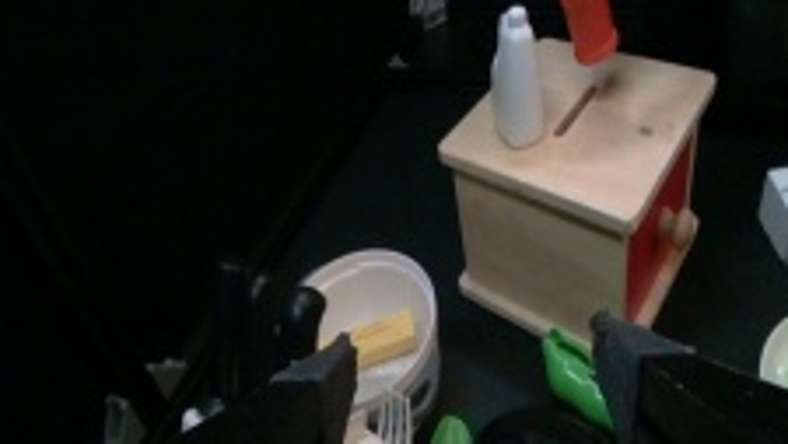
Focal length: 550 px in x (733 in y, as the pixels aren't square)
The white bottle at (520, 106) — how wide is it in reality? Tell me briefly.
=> Edge to edge, the white bottle at (520, 106) spans 1.1 inches.
